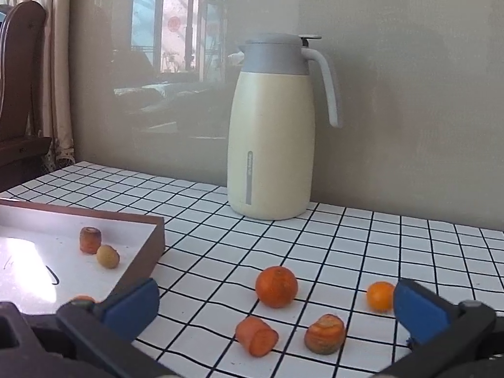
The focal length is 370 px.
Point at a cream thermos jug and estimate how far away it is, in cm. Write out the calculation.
Position in the image: (271, 120)
Endpoints: (278, 219), (291, 35)
Size in the image = sqrt((291 - 278)^2 + (219 - 35)^2) = 184 px
Physical size: about 26.3 cm
Depth = focal length * physical size / size in the image = 370 * 26.3 / 184 = 52.9 cm
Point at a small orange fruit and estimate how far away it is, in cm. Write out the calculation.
Position in the image: (277, 283)
Endpoints: (255, 287), (297, 287)
Size in the image = 297 - 255 = 42 px
Physical size: about 4.0 cm
Depth = focal length * physical size / size in the image = 370 * 4.0 / 42 = 35.2 cm
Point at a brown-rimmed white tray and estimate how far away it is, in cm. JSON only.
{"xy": [33, 265], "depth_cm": 36.0}
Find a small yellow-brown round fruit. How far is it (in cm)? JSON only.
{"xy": [106, 254], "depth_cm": 37.2}
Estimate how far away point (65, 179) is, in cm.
65.3
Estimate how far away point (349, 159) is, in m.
0.604
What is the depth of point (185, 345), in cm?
28.8
